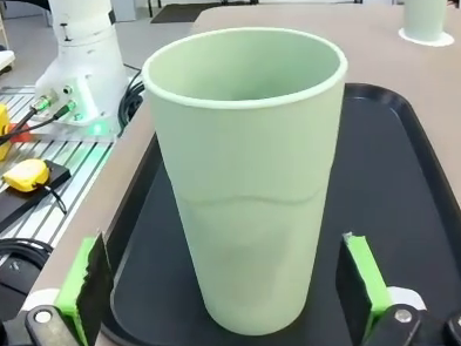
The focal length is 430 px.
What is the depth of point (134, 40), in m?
3.61
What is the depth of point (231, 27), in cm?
74.4
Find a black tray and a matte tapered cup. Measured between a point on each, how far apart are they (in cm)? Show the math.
Black tray: at (390, 190), depth ≈ 33.2 cm
Matte tapered cup: at (272, 104), depth ≈ 14.3 cm
Gap across the image ≈ 14.1 cm
Depth gap = 33.2 - 14.3 = 18.9 cm
Distance = √(gap across the image² + depth gap²) = √(14.1² + 18.9²) = 23.6 cm
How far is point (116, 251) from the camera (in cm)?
29.4
